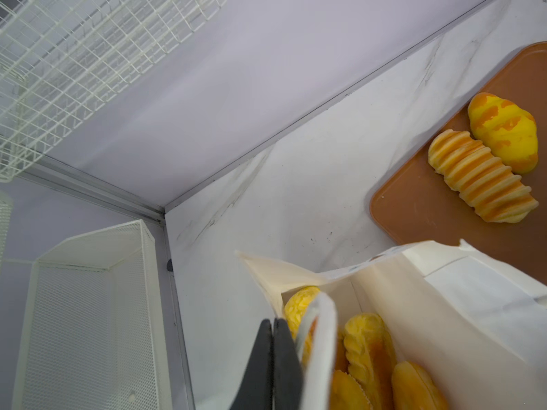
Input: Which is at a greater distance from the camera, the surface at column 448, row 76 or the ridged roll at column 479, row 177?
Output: The surface at column 448, row 76
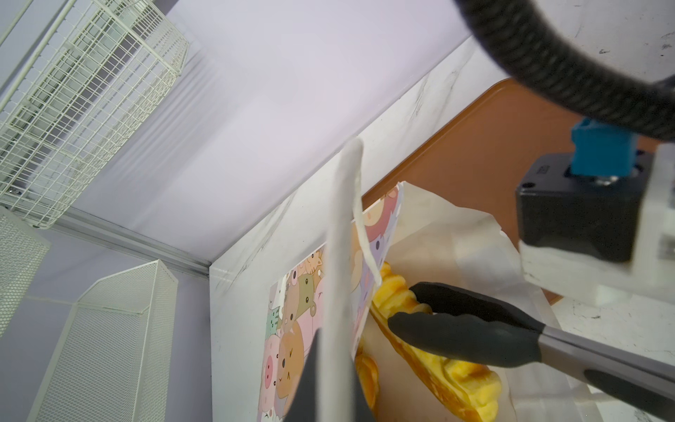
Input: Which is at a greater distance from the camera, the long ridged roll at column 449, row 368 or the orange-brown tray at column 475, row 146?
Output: The orange-brown tray
